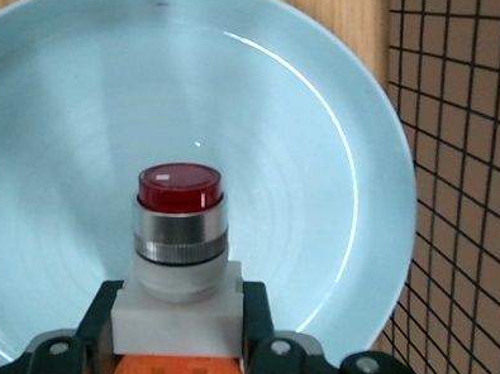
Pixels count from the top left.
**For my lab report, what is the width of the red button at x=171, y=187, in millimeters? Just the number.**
22

